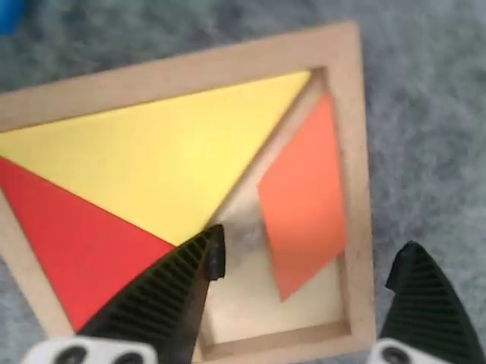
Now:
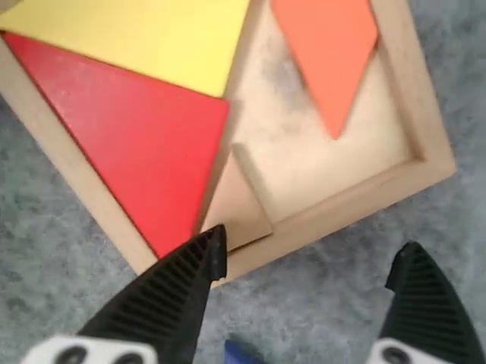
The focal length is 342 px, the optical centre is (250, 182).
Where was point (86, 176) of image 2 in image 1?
[38, 283]
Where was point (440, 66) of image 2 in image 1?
[387, 258]
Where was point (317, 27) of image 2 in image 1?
[289, 219]
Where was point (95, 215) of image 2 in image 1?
[38, 315]
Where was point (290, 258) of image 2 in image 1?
out of view
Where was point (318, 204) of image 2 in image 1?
[251, 340]
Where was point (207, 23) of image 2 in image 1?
[193, 193]
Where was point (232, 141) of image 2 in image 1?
hidden
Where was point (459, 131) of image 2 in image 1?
[387, 308]
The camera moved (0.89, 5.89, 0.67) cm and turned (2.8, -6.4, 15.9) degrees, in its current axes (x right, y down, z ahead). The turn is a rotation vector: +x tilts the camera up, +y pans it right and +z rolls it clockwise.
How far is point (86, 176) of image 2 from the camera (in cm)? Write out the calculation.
In image 1: (38, 283)
Lens distortion: small
Corrected for the turn = (38, 283) rotated by (-2.8, 6.4, -15.9) degrees = (120, 343)
Shift in y = 343 - 176 = 167 px
Pixels from centre = 343 - 182 = 161 px
Depth = (focal length * move down - pixels from centre * move ahead) / shift = (342 * 5.89 - 161 * 0.67) / 167 = (2014.38 - 107.87) / 167 = 1906.51 / 167 = 11.4 cm
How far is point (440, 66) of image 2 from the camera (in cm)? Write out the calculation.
In image 1: (387, 258)
Lens distortion: small
Corrected for the turn = (387, 258) rotated by (-2.8, 6.4, -15.9) degrees = (454, 232)
Shift in y = 232 - 66 = 166 px
Pixels from centre = 232 - 182 = 50 px
Depth = (focal length * move down - pixels from centre * move ahead) / shift = (342 * 5.89 - 50 * 0.67) / 166 = (2014.38 - 33.5) / 166 = 1980.88 / 166 = 11.9 cm
